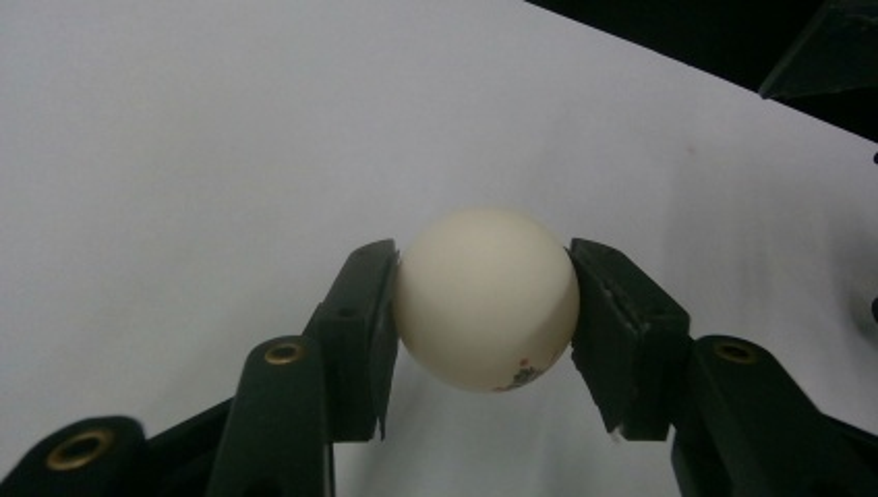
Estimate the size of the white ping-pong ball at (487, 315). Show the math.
Actual size ≈ 3.2 cm
Edges: (487, 210), (487, 392)
Apparent size = 392 - 210 = 182 px
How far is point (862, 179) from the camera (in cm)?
25.1
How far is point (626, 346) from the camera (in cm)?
6.8
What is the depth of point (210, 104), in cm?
18.9
